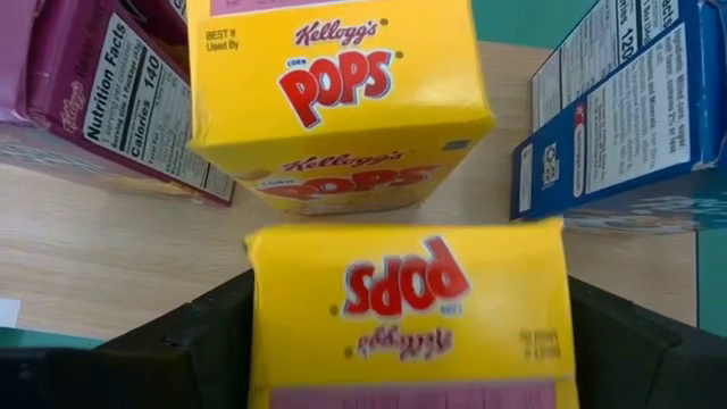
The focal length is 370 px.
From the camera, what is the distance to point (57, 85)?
3.39 inches

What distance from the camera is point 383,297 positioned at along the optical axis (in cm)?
6.7

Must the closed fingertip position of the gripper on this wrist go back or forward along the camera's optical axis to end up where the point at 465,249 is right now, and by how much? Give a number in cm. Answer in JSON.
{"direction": "back", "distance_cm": 4.0}

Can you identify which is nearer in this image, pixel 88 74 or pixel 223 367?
pixel 223 367

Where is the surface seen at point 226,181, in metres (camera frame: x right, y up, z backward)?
(-0.074, 0.014, -0.193)

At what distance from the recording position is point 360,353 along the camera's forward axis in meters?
0.066

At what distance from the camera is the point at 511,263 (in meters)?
0.069

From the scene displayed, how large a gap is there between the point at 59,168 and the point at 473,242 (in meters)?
0.157

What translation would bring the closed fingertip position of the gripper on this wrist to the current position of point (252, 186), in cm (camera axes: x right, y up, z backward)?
(-4.8, 2.6, -1.3)

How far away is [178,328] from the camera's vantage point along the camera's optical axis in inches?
2.50

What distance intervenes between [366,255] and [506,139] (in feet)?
0.529

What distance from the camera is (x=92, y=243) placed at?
207 mm

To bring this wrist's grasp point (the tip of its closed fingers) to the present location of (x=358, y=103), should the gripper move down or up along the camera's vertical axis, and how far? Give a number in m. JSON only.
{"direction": "up", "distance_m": 0.043}

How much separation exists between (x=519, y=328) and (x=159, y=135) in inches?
5.00

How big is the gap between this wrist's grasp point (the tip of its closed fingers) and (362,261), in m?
0.043

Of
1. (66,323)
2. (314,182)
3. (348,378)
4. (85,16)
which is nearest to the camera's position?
(348,378)

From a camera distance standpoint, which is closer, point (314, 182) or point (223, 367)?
point (223, 367)

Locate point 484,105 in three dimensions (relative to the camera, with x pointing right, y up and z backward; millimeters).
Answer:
(27, 24, -84)

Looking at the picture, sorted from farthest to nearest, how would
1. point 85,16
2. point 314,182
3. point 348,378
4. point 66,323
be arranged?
point 66,323, point 314,182, point 85,16, point 348,378

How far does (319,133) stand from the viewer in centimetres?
8.3

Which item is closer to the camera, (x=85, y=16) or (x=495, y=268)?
(x=495, y=268)

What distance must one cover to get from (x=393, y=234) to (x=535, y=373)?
0.036 m

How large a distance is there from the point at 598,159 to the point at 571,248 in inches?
3.62

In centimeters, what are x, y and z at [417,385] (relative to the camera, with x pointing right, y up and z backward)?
(0.9, -3.2, -6.5)

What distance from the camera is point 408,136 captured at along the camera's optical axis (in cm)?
9.0

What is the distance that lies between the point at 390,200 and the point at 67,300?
187mm

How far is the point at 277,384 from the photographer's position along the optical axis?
0.215 feet
